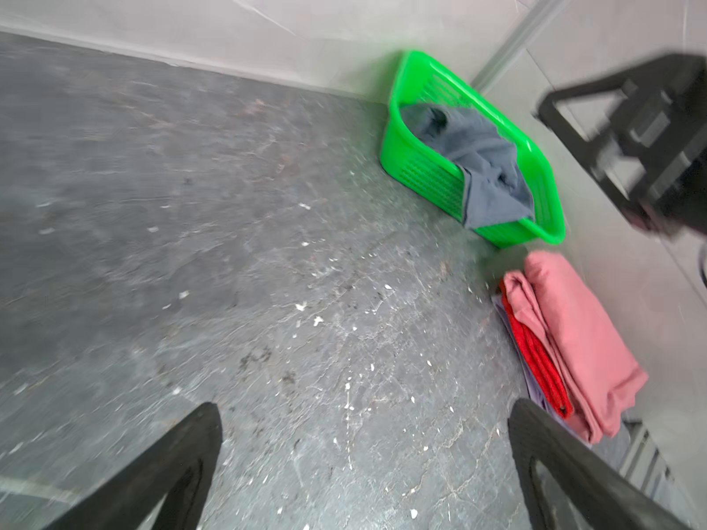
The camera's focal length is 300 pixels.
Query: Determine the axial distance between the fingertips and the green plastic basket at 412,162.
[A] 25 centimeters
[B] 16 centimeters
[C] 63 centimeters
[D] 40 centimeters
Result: D
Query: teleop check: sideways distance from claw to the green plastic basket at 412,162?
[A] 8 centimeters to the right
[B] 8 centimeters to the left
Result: A
